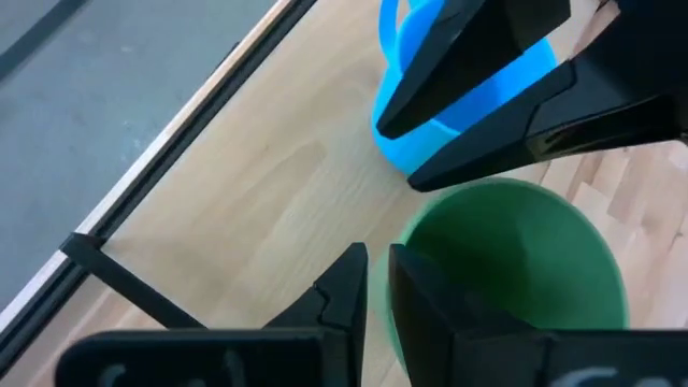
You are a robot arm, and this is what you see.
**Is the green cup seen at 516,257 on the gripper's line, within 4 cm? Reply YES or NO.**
NO.

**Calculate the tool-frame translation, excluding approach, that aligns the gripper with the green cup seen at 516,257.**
Right: 66 mm, down: 23 mm.

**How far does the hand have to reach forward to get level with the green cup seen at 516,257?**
41 mm.

